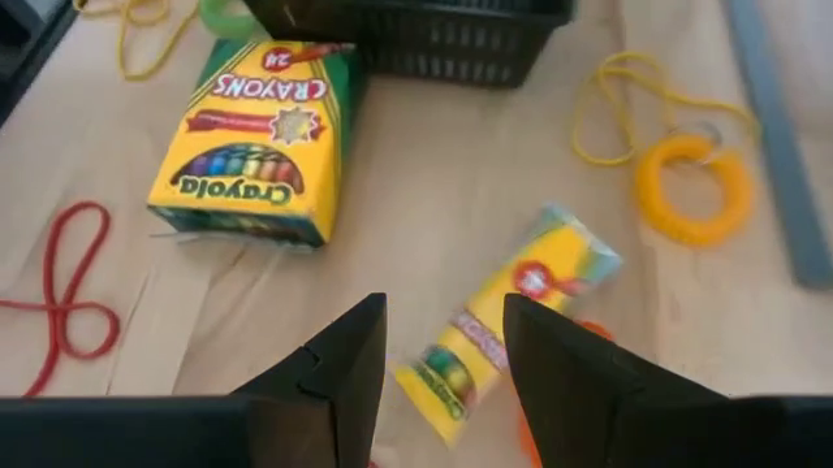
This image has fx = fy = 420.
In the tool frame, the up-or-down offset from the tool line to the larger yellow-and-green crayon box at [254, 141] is 3.0 cm up.
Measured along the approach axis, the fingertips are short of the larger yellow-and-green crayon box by 9.3 cm.
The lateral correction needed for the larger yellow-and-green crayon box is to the left.
